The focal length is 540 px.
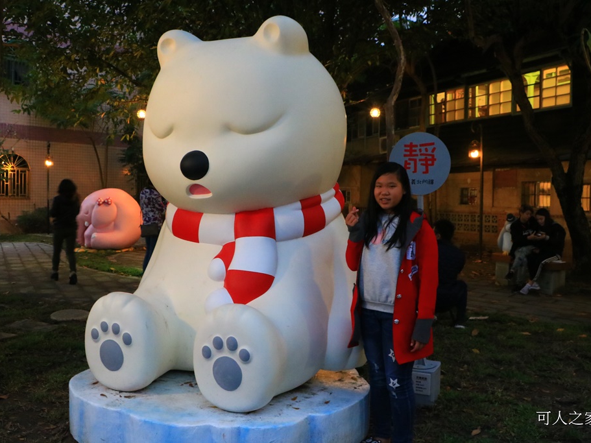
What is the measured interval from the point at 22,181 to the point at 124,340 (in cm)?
1960

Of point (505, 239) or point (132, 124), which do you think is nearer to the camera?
point (505, 239)

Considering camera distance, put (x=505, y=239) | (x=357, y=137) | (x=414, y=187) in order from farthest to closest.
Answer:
(x=357, y=137)
(x=505, y=239)
(x=414, y=187)

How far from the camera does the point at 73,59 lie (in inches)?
352

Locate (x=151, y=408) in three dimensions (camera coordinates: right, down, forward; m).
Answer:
(-0.75, 0.98, 2.83)

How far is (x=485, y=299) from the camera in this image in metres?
7.93

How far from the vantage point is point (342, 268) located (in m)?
3.40

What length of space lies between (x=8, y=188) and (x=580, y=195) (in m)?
18.5

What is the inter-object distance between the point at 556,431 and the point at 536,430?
5.3 inches

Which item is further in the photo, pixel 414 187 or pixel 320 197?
pixel 414 187

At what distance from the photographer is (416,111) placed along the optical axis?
15.7 metres

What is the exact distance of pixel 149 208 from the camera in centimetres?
771

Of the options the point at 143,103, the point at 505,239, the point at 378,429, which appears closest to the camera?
the point at 378,429

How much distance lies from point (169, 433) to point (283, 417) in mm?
566

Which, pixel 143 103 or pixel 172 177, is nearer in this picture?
pixel 172 177

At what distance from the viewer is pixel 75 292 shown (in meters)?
7.91

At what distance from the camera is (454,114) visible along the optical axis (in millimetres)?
14523

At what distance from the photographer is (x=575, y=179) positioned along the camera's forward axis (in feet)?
31.6

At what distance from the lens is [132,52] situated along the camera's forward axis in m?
9.53

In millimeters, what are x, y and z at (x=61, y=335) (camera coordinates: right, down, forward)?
(-2364, 1155, 5468)

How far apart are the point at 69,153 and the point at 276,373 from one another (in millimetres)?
20806

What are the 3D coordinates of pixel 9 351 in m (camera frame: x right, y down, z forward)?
(-2.58, 1.17, 4.86)

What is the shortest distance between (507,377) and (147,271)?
3.05 m
